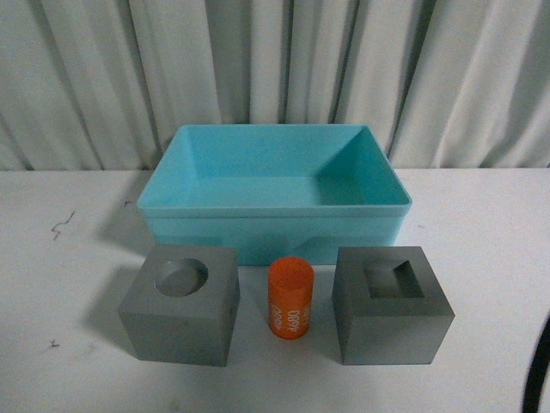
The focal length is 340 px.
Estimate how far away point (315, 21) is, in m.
0.489
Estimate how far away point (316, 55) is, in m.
0.521
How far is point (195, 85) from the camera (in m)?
0.515
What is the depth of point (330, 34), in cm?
49.0
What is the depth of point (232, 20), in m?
0.516
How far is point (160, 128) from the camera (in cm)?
59.2
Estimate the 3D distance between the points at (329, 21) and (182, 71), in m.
0.227
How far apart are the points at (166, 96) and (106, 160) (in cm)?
19.8
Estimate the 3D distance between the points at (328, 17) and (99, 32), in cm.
33.0
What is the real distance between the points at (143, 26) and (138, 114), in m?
0.136
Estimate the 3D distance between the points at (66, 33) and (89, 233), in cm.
27.8
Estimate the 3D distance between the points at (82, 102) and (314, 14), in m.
0.378
